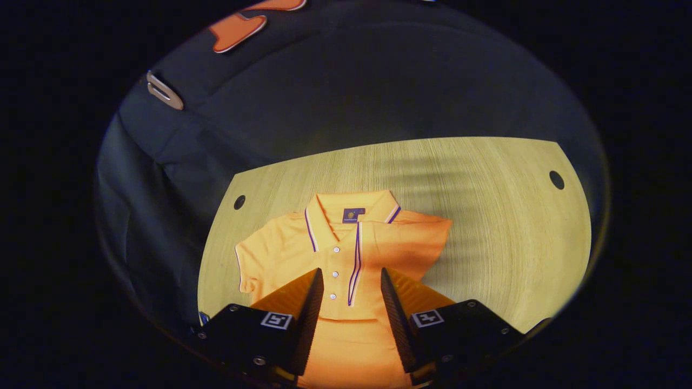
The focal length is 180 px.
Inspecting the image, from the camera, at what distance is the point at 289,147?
42.2 cm

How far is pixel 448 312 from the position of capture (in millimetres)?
61

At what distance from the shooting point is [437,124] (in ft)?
0.939

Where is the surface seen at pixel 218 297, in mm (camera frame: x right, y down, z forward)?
(-331, 287, 281)

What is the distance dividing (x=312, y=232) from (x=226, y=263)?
0.894ft

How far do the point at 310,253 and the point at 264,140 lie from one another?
336 millimetres

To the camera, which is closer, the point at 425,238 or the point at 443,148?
the point at 425,238

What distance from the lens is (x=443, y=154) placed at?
0.996ft

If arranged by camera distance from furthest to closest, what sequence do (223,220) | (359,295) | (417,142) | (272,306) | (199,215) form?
(199,215), (223,220), (417,142), (359,295), (272,306)

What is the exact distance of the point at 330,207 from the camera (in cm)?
31.8

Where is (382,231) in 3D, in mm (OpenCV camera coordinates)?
(53, 54, 254)

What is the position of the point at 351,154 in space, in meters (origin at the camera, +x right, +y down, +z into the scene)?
(0.011, -0.119, 0.391)

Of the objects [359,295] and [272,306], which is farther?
[359,295]

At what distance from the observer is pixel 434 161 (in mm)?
303

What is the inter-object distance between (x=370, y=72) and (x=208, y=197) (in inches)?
30.78

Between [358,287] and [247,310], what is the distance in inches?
7.23

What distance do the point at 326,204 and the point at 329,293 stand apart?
17.8 cm

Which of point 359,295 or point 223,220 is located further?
point 223,220

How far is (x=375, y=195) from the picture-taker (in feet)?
0.969

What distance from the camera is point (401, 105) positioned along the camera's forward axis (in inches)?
10.16

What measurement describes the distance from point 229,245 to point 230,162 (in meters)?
0.324

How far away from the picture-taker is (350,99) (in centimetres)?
26.0

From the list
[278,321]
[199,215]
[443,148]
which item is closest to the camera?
[278,321]
